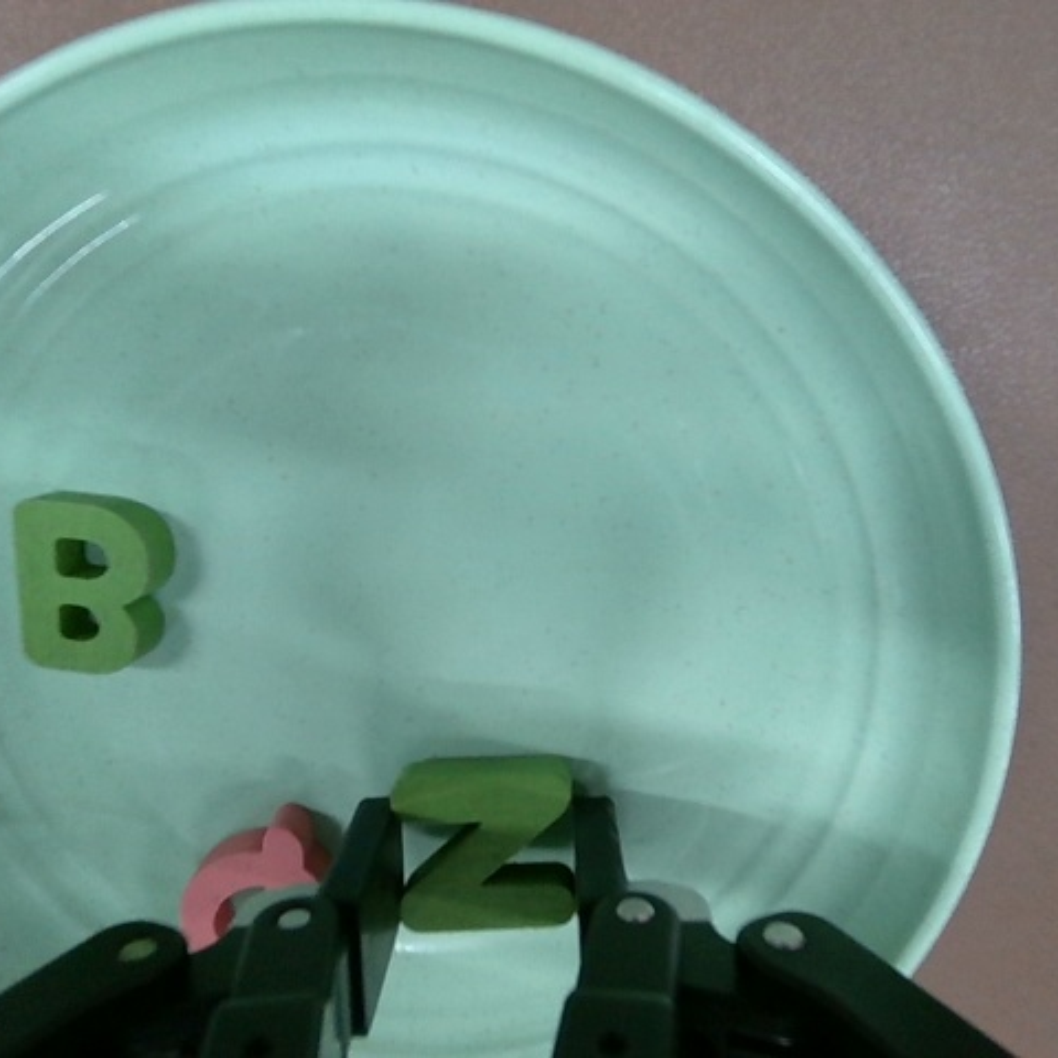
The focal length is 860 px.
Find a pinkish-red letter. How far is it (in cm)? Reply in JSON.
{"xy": [252, 873], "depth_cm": 16.0}
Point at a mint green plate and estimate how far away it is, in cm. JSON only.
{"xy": [801, 309], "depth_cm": 12.2}
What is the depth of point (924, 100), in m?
0.128
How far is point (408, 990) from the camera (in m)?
0.168
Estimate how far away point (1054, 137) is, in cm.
12.8
